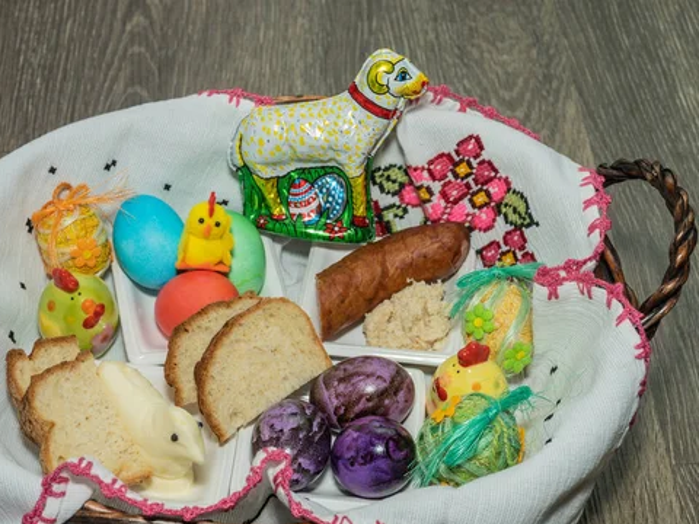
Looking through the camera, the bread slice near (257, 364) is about 848 mm away.
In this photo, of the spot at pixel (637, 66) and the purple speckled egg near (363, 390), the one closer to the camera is the purple speckled egg near (363, 390).
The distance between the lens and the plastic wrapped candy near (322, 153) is 887 mm.
